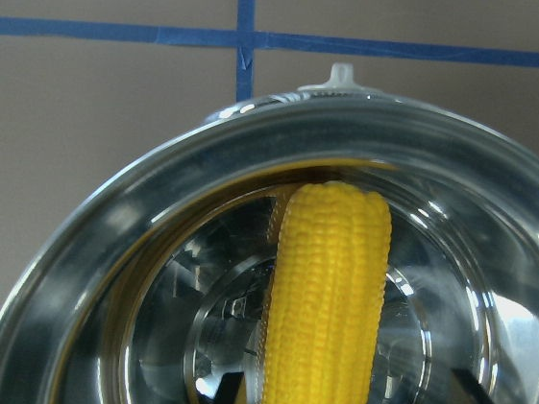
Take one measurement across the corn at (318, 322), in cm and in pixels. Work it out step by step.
Real size ≈ 5.0 cm
Edge pixels: (267, 315), (377, 332)
Size in pixels = sqrt((377 - 267)^2 + (332 - 315)^2) = 111 px
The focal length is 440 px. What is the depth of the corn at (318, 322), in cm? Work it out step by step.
Distance from the camera = focal length * real size / size in pixels = 440 * 5.0 / 111 = 19.8 cm
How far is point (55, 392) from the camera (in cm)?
14.2
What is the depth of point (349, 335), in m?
0.189
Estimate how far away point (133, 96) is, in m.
0.256
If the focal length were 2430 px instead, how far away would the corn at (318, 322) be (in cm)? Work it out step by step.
Distance from the camera = focal length * real size / size in pixels = 2430 * 5.0 / 111 = 109.5 cm
